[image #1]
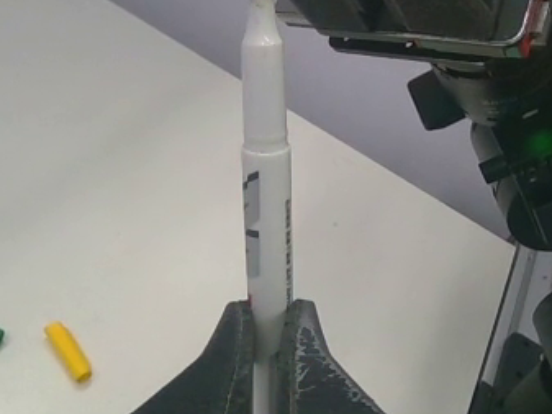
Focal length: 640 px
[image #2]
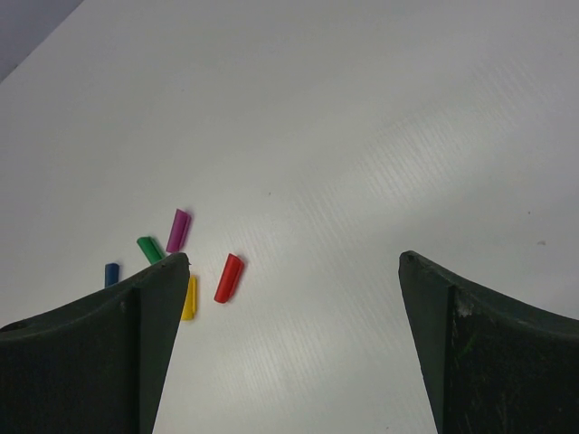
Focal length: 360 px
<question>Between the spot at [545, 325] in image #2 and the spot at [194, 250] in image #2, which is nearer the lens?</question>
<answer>the spot at [545, 325] in image #2</answer>
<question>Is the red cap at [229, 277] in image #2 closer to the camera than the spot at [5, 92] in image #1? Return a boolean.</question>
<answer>true</answer>
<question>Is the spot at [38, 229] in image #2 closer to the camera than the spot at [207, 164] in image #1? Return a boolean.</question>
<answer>true</answer>
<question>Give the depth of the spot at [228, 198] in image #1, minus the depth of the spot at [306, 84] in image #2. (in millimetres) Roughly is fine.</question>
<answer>263 millimetres</answer>
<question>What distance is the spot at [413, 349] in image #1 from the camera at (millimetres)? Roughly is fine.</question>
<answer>510 millimetres</answer>
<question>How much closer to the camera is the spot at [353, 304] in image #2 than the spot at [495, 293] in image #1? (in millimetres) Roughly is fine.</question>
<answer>343 millimetres</answer>
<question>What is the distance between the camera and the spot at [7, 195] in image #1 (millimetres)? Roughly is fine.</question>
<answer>487 millimetres</answer>
